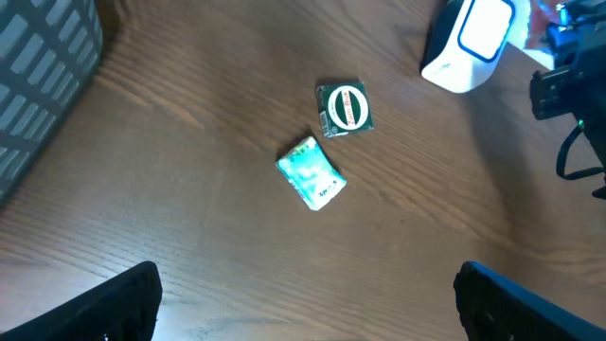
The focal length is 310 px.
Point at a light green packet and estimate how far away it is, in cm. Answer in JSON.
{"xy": [311, 172], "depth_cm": 36.1}
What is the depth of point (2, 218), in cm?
29.0
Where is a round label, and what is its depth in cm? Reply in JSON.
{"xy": [343, 110], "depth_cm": 39.0}
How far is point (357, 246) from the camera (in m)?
0.408
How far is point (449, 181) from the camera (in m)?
0.469
